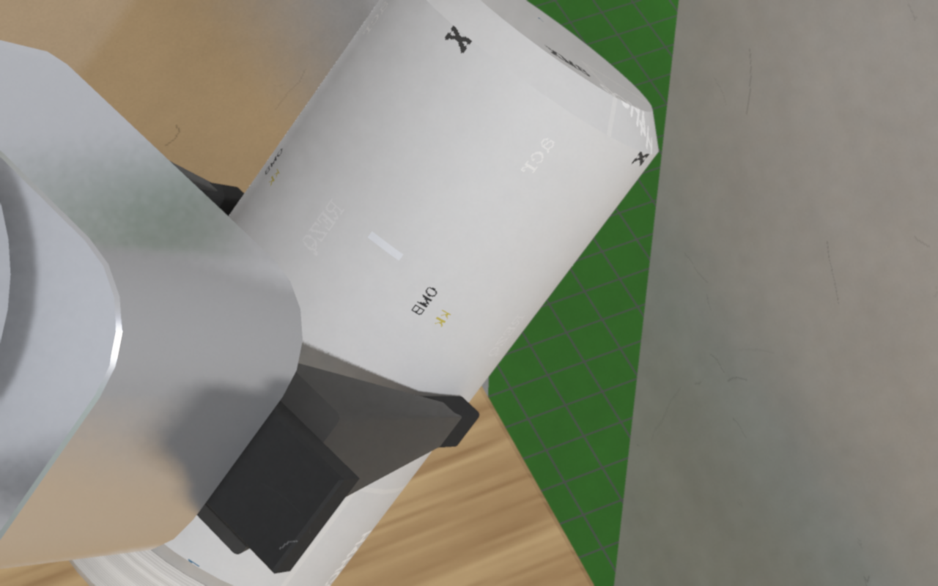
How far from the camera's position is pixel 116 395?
11.01 inches

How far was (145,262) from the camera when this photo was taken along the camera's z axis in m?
0.286

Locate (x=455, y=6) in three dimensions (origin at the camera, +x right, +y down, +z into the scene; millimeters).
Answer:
(-3, -54, 383)

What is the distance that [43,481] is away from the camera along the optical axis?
28.1 cm

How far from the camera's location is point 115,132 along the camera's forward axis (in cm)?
32.6

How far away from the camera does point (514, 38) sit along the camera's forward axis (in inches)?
14.95

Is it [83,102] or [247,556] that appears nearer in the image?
[83,102]

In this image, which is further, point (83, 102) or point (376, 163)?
point (376, 163)

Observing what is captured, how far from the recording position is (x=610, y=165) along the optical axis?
0.389m

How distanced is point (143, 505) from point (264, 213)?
103 mm

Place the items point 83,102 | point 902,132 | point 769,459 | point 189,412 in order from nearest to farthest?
point 189,412 → point 83,102 → point 902,132 → point 769,459

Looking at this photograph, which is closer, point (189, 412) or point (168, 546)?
point (189, 412)

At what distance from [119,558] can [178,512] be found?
0.095 metres

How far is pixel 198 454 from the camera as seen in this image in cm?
31.2

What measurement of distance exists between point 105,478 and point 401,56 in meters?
0.123

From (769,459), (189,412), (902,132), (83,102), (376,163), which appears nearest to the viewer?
(189,412)

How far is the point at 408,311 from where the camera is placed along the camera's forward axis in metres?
0.390

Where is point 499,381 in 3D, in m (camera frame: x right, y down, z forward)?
(0.025, 0.072, 1.650)

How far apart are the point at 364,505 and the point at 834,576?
1.262ft

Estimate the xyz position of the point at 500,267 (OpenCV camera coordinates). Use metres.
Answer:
(0.006, -0.005, 0.391)

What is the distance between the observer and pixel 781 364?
0.738 m

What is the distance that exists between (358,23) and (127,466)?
0.351 metres
